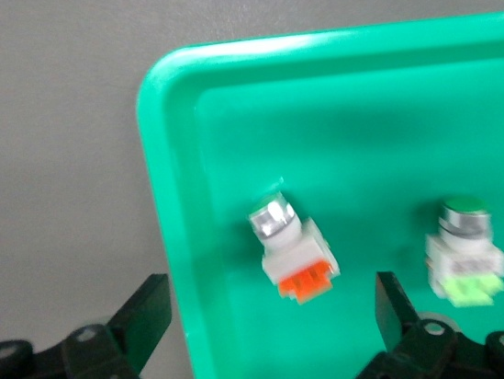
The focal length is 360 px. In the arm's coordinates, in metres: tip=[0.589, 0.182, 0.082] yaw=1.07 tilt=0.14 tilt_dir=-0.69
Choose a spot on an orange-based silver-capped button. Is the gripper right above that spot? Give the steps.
Orange-based silver-capped button: pixel (291, 250)
Where the gripper would land: (281, 247)
Gap right in the picture ≈ 0.007 m
Gap up in the picture ≈ -0.002 m
Picture right, in the arm's axes = (cos(yaw), sin(yaw)) = (cos(1.07), sin(1.07)) = (0.480, 0.877)
Picture up, in the arm's axes = (-sin(yaw), cos(yaw)) = (-0.877, 0.480)
Move = gap right × picture right + gap up × picture up = 0.007 × (0.480, 0.877) + (-0.002) × (-0.877, 0.480) = (0.005, 0.005) m
Goal = tip + move = (0.589, 0.182) + (0.005, 0.005) = (0.594, 0.187) m
Distance to move = √(0.005² + 0.005²) = 0.007 m
Lined up (within 0.02 m)? 0.007 < 0.02, so yes
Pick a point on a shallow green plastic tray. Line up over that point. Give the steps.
Shallow green plastic tray: pixel (173, 213)
Where the gripper would land: (281, 247)
Gap right in the picture ≈ -0.062 m
Gap up in the picture ≈ 0.022 m
Picture right, in the arm's axes = (cos(yaw), sin(yaw)) = (cos(1.07), sin(1.07)) = (0.480, 0.877)
Picture up, in the arm's axes = (-sin(yaw), cos(yaw)) = (-0.877, 0.480)
Move = gap right × picture right + gap up × picture up = -0.062 × (0.480, 0.877) + 0.022 × (-0.877, 0.480) = (-0.049, -0.044) m
Goal = tip + move = (0.589, 0.182) + (-0.049, -0.044) = (0.540, 0.138) m
Distance to move = √((-0.049)² + (-0.044)²) = 0.066 m
Lined up before the move (within 0.02 m)? 0.066 ≥ 0.02, so no
